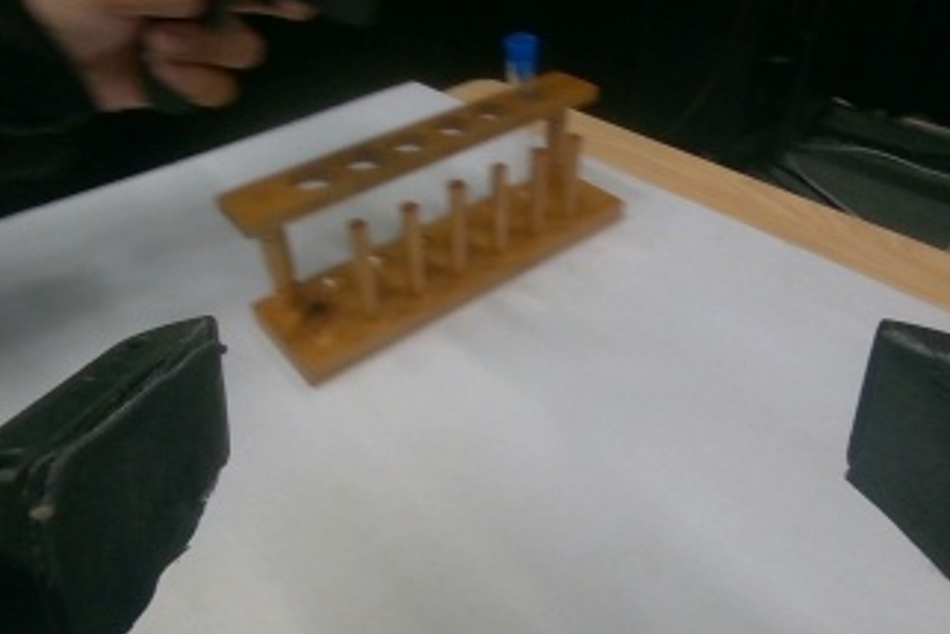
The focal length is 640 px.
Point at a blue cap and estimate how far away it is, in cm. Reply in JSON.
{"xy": [520, 45], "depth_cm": 36.4}
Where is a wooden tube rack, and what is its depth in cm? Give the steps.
Position in the image: (340, 314)
Opposite edges: (277, 285), (577, 171)
Size in pixels = √((577 − 277)² + (285 − 171)²) = 321 px
Real size ≈ 19.1 cm
Depth = focal length × real size ÷ size in pixels = 640 × 19.1 ÷ 321 = 38.1 cm
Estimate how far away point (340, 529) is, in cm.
26.6
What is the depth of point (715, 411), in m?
0.31
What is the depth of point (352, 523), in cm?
26.7
